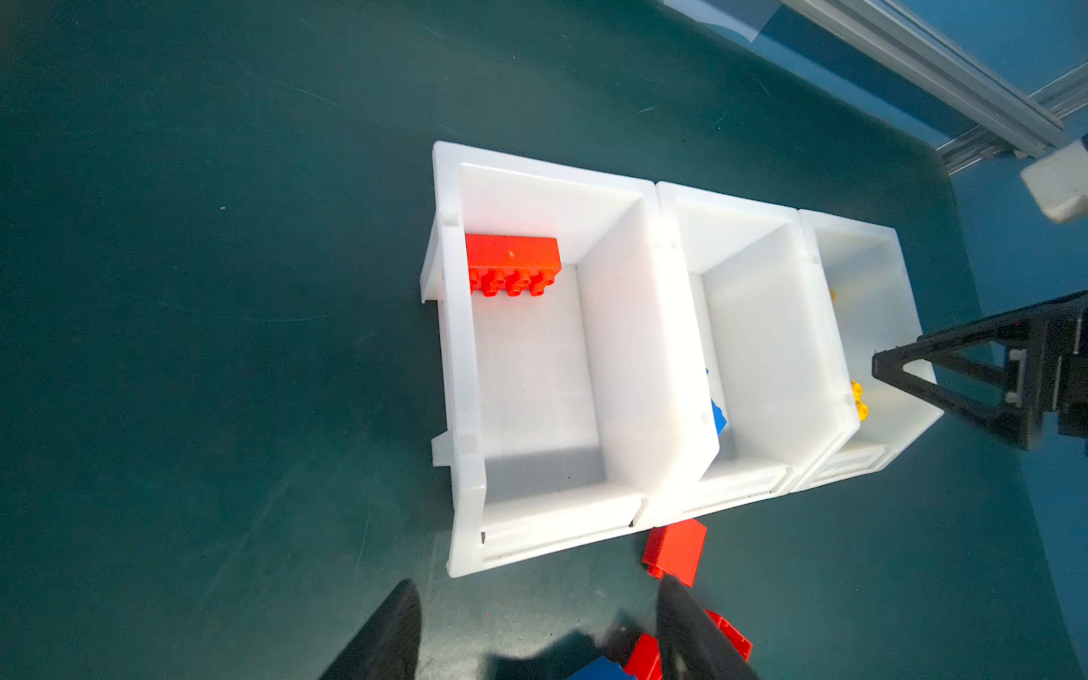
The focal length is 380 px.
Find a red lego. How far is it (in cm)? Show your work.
Pixel: (515, 263)
Endpoints: (513, 236), (513, 296)
Size in pixels = 296 − 236 = 60 px
True size ≈ 3.5 cm
Distance from the camera = focal length × true size ÷ size in pixels = 380 × 3.5 ÷ 60 = 22.2 cm
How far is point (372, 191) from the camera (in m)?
0.230
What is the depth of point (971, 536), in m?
0.401
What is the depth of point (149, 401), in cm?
17.4
